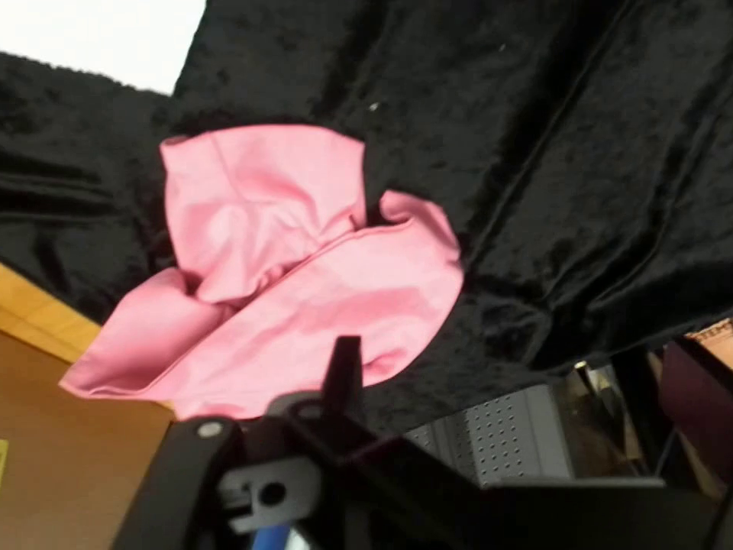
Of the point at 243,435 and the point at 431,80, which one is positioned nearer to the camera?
the point at 243,435

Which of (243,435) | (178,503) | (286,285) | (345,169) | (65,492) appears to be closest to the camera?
(178,503)

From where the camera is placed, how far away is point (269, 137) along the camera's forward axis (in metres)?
0.323

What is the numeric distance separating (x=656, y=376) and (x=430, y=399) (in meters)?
0.197

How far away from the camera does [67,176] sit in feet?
1.179

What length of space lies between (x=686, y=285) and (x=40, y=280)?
0.464m

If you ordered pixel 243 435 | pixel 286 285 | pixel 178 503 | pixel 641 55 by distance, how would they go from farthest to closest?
pixel 286 285
pixel 641 55
pixel 243 435
pixel 178 503

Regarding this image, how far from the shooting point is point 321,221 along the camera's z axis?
1.200ft

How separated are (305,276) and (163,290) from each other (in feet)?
0.303

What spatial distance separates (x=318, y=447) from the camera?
0.340 feet

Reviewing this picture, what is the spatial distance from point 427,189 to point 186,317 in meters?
0.183

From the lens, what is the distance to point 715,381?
0.414 feet

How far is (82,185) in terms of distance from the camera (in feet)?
1.188

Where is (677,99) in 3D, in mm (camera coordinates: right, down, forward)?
(174, -98, 301)

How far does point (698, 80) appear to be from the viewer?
0.961 ft

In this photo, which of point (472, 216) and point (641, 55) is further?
point (472, 216)

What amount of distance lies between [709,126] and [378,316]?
9.10 inches

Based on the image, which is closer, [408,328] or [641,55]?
[641,55]

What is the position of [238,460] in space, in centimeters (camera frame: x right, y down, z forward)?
(-2.4, 3.5, 10.7)

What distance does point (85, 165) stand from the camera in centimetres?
35.3

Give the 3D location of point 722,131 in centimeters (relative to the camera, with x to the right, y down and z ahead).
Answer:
(20.8, -8.4, 31.3)

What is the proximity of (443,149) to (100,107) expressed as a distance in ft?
0.640

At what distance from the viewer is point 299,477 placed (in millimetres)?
114
